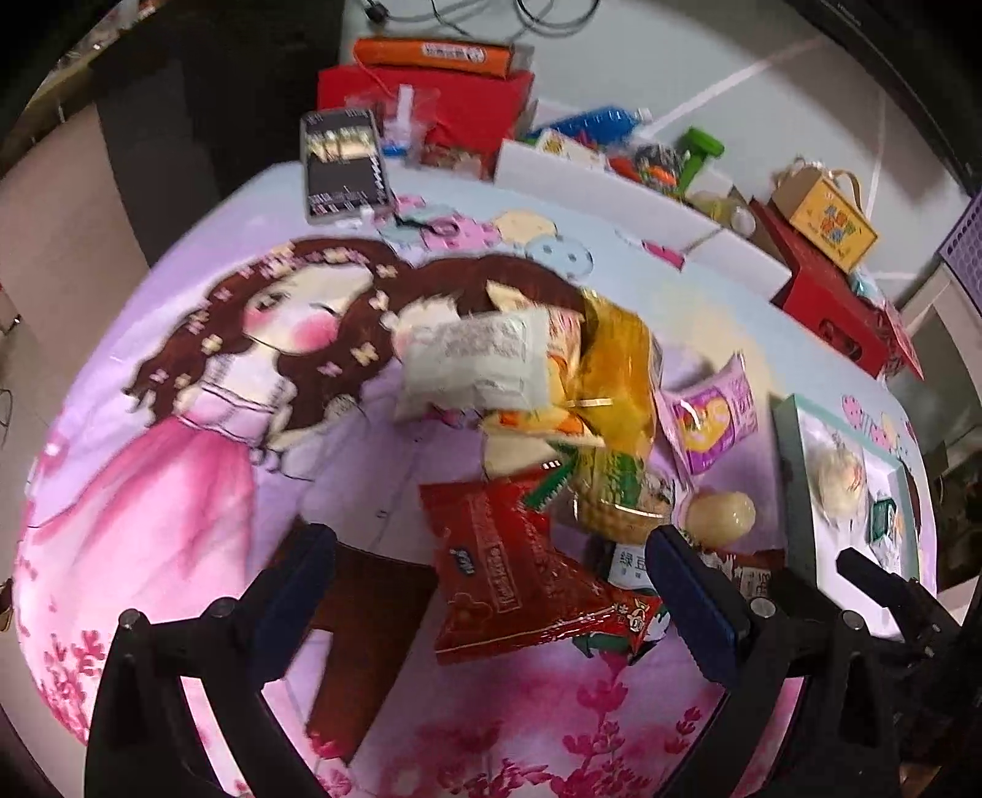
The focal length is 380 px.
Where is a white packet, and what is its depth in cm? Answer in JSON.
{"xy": [485, 361], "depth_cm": 17.5}
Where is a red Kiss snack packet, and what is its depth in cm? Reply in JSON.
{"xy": [513, 594], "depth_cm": 13.6}
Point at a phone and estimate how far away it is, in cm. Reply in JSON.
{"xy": [345, 178], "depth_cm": 26.9}
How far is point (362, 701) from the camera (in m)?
0.13
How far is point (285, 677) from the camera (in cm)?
12.8
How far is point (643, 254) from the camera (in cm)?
33.0
